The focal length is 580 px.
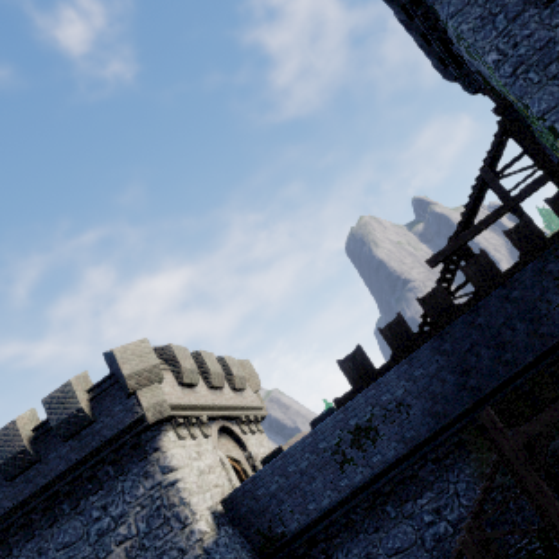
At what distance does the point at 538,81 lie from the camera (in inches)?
666

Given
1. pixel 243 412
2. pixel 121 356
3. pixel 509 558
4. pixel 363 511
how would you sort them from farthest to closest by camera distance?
pixel 243 412, pixel 121 356, pixel 363 511, pixel 509 558

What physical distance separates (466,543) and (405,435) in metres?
4.55

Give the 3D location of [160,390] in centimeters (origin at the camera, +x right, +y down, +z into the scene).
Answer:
(-425, 411, 2336)

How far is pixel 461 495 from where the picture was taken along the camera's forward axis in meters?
19.4

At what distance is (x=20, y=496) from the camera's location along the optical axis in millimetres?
23961

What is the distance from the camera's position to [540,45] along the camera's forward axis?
16.9 meters

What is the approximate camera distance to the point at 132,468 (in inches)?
913

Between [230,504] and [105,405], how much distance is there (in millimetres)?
6016

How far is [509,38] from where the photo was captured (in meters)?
17.5

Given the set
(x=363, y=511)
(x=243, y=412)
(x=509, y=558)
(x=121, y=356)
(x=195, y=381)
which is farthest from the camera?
(x=243, y=412)

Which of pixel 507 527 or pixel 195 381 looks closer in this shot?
pixel 507 527

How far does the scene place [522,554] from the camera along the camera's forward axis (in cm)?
1830

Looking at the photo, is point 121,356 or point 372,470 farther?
point 121,356

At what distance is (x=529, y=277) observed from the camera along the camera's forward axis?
18509mm

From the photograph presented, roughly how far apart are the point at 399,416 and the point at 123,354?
10.6 meters

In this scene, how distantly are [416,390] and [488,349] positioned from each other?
293 cm

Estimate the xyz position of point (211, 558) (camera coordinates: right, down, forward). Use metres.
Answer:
(-2.10, 9.43, 21.31)

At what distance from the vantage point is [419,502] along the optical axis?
20.1 meters

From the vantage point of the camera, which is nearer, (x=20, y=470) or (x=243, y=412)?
(x=20, y=470)

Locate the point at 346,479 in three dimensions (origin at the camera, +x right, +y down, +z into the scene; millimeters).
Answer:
(2507, 7006, 20969)

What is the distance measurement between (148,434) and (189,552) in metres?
4.39

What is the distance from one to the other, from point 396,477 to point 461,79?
18.6 metres
